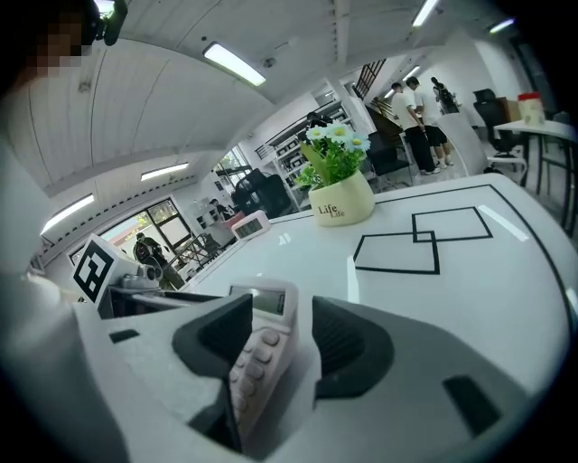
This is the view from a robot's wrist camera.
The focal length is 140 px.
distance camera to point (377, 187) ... 220.3 cm.
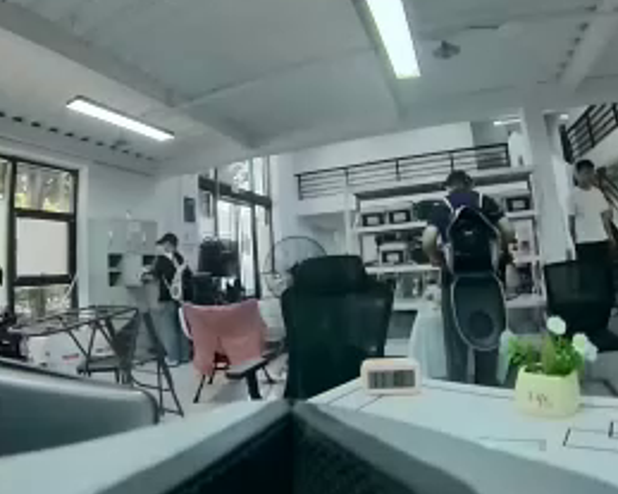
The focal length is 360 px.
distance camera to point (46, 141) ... 367.5 cm.
